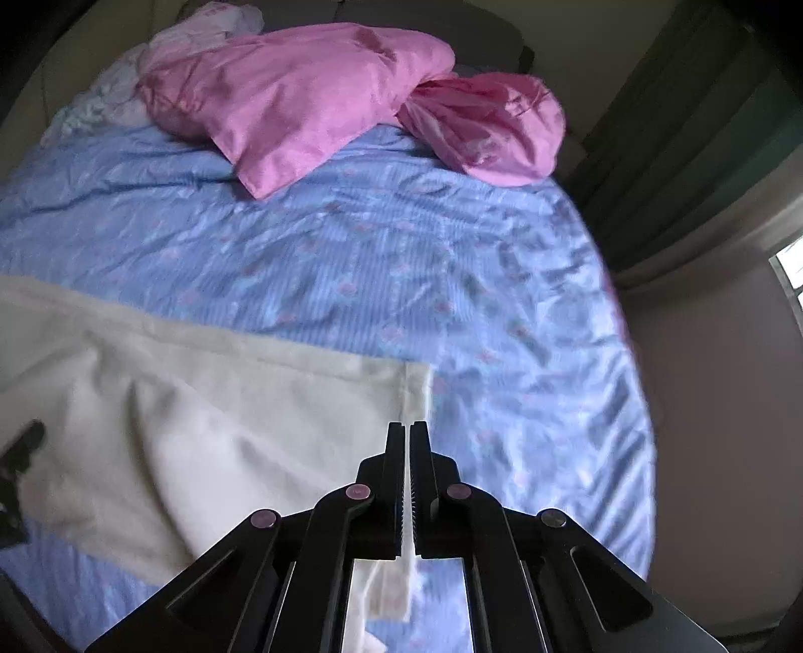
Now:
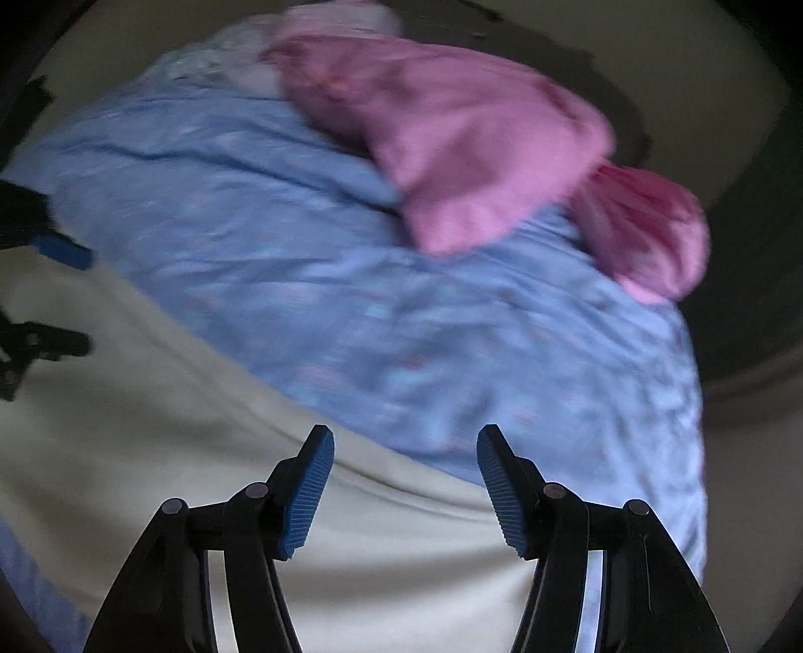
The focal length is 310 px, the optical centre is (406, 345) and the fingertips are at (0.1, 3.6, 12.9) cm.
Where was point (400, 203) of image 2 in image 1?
[235, 171]
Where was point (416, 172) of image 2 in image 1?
[242, 145]
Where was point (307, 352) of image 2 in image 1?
[180, 286]
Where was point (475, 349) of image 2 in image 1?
[297, 250]
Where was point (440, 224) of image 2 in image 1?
[260, 174]
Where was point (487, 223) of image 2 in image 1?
[299, 160]
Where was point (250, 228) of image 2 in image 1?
[138, 226]
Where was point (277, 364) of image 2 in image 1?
[163, 299]
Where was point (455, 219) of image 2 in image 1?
[270, 167]
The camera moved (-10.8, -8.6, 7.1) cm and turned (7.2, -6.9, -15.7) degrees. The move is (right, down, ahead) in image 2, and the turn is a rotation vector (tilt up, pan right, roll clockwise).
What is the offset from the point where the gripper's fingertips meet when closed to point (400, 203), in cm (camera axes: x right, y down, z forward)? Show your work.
In image 1: (235, 171)
Lens distortion: too large to triangulate
Estimated depth ≈ 28.0 cm
Right of the camera ≈ -0.6 cm
Down from the camera ≈ -13.8 cm
From the fingertips = (right, down, depth) - fingertips = (-0.6, -13.8, 28.0) - (0.1, 3.6, 12.9) = (-0.7, -17.4, 15.1) cm
If I closed now, would that point be between the fingertips? no
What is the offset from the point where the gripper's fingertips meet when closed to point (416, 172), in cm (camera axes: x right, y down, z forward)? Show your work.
In image 1: (242, 145)
Lens distortion: too large to triangulate
Estimated depth ≈ 27.4 cm
Right of the camera ≈ 1.0 cm
Down from the camera ≈ -17.2 cm
From the fingertips = (right, down, depth) - fingertips = (1.0, -17.2, 27.4) - (0.1, 3.6, 12.9) = (0.9, -20.8, 14.5) cm
If I closed now, would that point be between the fingertips? no
